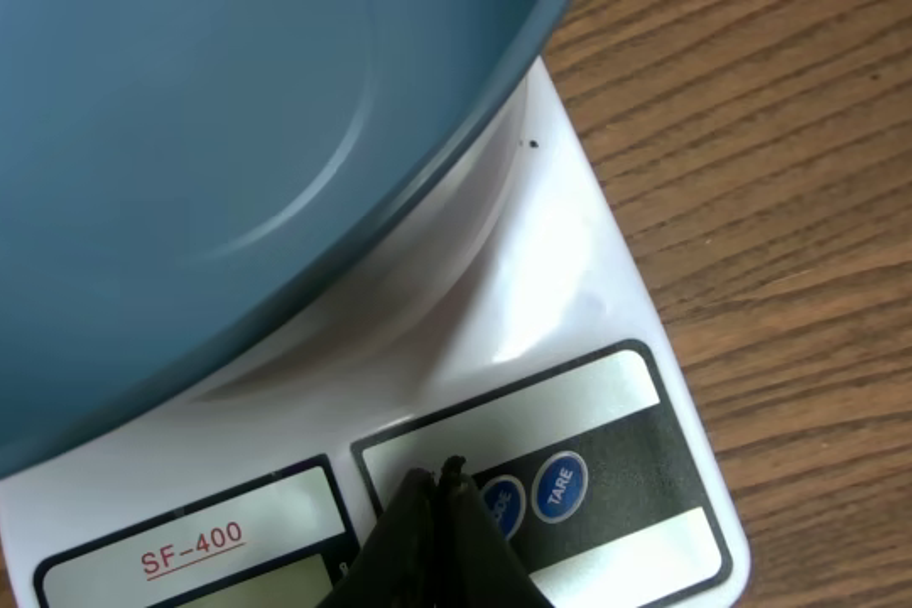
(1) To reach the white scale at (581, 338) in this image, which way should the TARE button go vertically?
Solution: Up.
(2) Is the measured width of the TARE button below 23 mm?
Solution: Yes.
